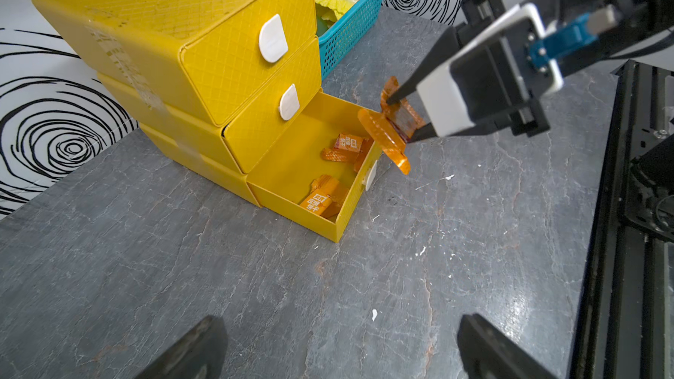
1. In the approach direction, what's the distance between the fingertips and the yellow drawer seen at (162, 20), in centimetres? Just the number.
19
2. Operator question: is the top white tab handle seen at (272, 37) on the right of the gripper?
no
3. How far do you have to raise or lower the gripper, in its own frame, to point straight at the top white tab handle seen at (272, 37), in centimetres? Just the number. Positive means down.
-10
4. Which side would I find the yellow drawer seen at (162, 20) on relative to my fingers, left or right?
left
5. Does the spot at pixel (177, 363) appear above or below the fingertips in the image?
below
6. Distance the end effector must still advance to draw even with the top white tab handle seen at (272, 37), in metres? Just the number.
0.22
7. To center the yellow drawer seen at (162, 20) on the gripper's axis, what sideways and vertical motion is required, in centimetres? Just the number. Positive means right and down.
-15, -11
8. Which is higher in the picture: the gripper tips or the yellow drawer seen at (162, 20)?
the yellow drawer seen at (162, 20)
